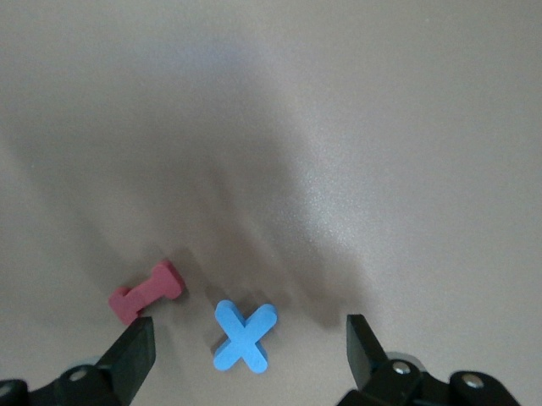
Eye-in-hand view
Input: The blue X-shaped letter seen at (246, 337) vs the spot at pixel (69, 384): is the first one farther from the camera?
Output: yes
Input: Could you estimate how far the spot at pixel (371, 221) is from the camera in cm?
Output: roughly 15.8 cm
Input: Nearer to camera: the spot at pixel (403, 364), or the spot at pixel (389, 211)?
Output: the spot at pixel (403, 364)
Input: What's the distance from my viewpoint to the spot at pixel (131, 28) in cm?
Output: roughly 14.1 cm
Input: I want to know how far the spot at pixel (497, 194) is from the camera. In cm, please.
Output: roughly 16.1 cm
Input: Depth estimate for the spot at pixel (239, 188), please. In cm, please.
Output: roughly 15.2 cm
